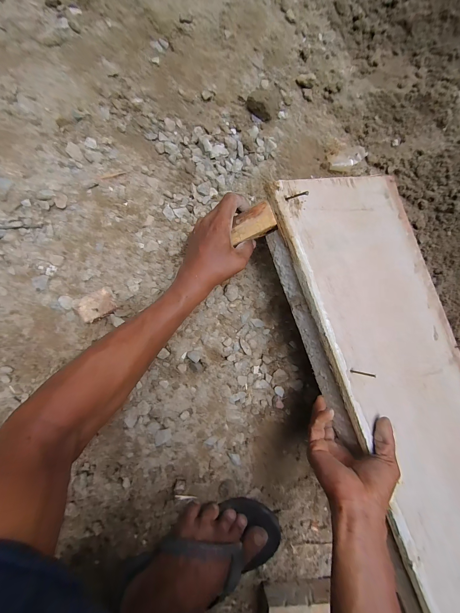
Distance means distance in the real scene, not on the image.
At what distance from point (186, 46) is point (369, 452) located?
748 millimetres

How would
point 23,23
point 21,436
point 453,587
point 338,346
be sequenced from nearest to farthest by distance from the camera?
point 21,436
point 338,346
point 453,587
point 23,23

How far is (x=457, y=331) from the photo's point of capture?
500 mm

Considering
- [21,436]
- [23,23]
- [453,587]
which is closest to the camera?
[21,436]

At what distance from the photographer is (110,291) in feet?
1.228

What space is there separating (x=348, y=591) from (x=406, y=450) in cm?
19.5

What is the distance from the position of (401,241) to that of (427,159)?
0.214 metres

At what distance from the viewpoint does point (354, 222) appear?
37.8 centimetres

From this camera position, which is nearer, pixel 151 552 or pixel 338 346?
pixel 338 346

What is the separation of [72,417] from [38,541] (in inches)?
3.23

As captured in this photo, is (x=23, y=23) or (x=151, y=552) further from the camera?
(x=23, y=23)

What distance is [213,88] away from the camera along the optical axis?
0.463m

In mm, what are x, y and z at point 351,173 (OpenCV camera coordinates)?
(251, -275, 501)

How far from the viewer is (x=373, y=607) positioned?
8.47 inches

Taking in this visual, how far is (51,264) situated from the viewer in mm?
392

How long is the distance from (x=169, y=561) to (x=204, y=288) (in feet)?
1.242

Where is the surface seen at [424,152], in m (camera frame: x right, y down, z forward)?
(0.404, -0.320, 0.504)

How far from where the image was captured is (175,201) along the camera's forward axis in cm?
42.3

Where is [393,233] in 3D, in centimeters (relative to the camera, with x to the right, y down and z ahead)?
(29.2, -13.1, 43.3)

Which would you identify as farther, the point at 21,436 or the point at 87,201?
the point at 87,201

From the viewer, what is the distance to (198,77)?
0.457m

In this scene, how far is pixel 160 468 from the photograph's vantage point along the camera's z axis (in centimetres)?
37.1

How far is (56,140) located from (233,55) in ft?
1.220
